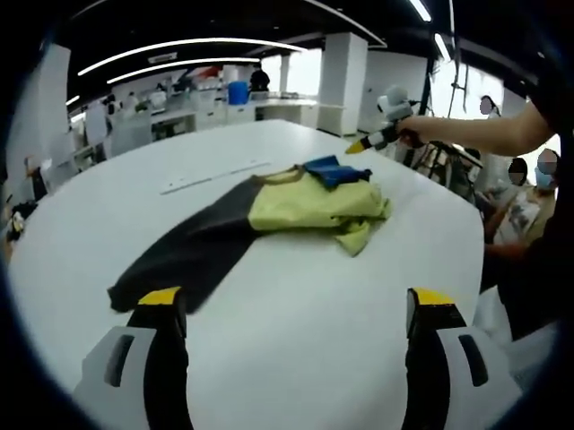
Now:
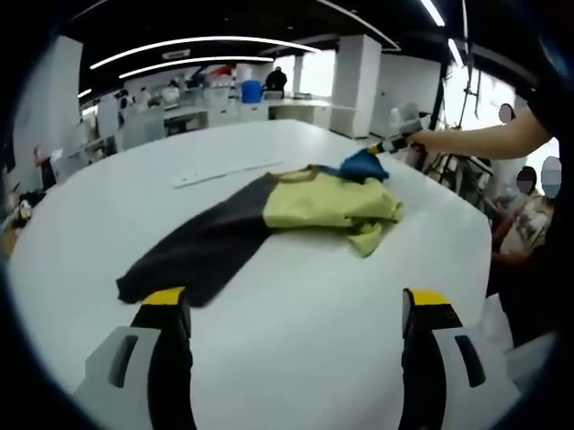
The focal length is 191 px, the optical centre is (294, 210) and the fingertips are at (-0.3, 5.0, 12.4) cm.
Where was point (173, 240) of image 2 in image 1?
[161, 247]
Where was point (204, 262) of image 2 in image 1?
[193, 267]
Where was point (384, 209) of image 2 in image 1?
[371, 207]
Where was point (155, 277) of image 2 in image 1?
[145, 285]
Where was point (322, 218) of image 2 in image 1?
[308, 219]
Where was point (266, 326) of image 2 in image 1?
[258, 329]
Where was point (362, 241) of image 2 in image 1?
[350, 240]
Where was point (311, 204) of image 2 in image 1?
[297, 205]
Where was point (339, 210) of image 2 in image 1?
[325, 211]
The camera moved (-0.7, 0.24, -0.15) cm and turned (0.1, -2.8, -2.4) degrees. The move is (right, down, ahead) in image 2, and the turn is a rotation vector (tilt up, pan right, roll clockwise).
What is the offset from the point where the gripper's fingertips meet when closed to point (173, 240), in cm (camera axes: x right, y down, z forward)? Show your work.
Match in image 1: (161, 247)
Lens distortion: too large to triangulate
Depth by eye ≈ 23.1 cm
Right of the camera ≈ -17.2 cm
Down from the camera ≈ 4.3 cm
Offset = (right, down, depth) - fingertips = (-17.2, 4.3, 23.1) - (-0.3, 5.0, 12.4) = (-16.9, -0.7, 10.7) cm
Would closing now pinch that exact spot? no
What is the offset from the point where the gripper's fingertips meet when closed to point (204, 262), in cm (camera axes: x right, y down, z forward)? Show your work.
Match in image 1: (193, 267)
Lens distortion: too large to triangulate
Depth by eye ≈ 21.8 cm
Right of the camera ≈ -11.4 cm
Down from the camera ≈ 6.6 cm
Offset = (right, down, depth) - fingertips = (-11.4, 6.6, 21.8) - (-0.3, 5.0, 12.4) = (-11.1, 1.6, 9.4) cm
Would closing now pinch that exact spot? no
